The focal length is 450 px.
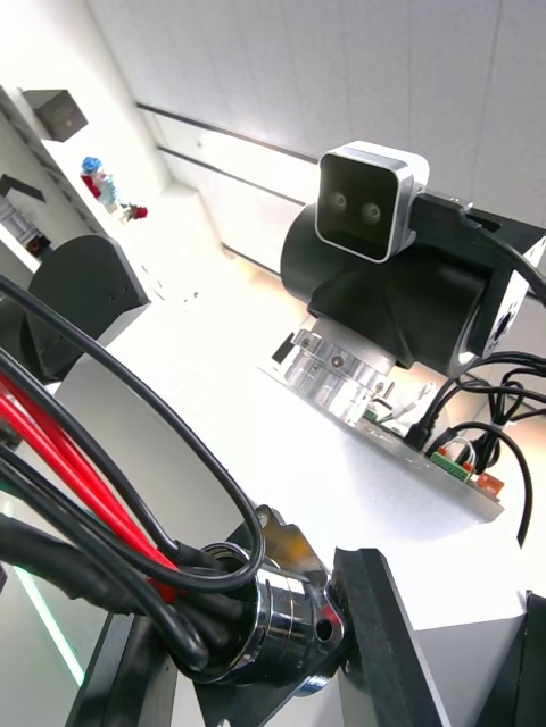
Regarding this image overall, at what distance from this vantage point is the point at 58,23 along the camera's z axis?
7.622ft

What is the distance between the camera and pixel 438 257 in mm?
217

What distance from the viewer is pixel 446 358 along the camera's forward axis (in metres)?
0.232

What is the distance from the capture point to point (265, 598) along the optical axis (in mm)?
87

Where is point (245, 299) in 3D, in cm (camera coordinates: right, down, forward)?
(-18.5, -48.3, 344.4)

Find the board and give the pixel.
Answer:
[461, 468]

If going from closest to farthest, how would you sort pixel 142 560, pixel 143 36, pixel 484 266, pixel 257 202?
pixel 142 560 → pixel 484 266 → pixel 143 36 → pixel 257 202

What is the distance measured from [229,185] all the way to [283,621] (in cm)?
301.6

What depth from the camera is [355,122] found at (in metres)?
1.826

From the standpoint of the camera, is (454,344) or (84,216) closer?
(454,344)

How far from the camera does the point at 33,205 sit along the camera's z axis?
2645mm

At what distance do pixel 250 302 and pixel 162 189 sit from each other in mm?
1035

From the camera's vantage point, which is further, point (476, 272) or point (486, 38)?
point (486, 38)

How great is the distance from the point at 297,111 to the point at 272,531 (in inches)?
87.17

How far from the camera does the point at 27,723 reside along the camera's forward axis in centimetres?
21.2

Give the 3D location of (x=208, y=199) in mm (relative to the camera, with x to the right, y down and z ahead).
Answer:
(-430, -1161, 3172)

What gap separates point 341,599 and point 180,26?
2587mm

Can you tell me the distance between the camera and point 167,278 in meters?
3.363
